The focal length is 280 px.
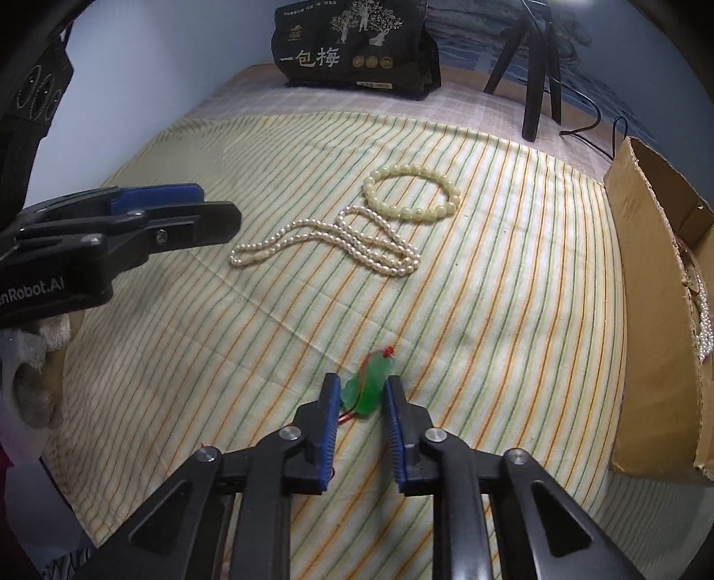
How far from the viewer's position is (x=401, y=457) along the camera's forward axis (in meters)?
0.072

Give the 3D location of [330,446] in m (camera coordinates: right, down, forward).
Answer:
(-0.009, 0.043, 0.079)

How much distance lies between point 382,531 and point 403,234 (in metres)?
0.154

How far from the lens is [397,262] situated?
143mm

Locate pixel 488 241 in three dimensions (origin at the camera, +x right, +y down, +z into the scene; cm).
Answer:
(7.6, -4.1, 14.5)

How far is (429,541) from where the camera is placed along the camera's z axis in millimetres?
86

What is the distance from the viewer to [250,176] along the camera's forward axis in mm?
198

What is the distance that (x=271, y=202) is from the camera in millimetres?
179

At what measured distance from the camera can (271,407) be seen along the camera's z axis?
0.120 metres

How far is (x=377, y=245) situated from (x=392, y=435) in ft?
0.338

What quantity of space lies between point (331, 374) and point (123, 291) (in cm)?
19.6

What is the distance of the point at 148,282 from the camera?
16.5cm

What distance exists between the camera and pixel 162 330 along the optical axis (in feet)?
0.479

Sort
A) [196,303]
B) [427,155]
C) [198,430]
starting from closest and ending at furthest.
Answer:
[198,430], [196,303], [427,155]

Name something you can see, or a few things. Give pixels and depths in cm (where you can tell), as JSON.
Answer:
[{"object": "striped cloth", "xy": [513, 290], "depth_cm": 13.0}, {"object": "green pendant", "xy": [368, 388], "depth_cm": 11.9}, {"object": "cardboard box", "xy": [647, 312]}]

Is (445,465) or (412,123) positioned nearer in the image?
(445,465)

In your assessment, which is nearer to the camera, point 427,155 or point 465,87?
point 427,155

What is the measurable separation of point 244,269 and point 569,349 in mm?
190
